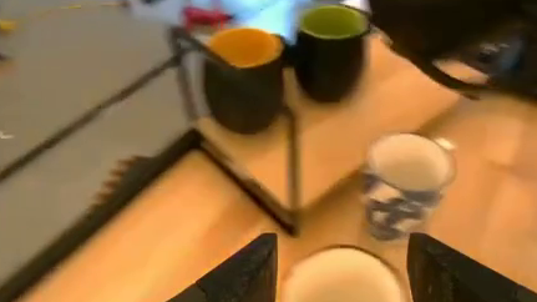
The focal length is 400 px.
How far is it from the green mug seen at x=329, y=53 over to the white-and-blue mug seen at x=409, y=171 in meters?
0.185 m
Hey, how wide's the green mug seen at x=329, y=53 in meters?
0.096 m
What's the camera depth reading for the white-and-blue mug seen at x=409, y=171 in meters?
0.420 m
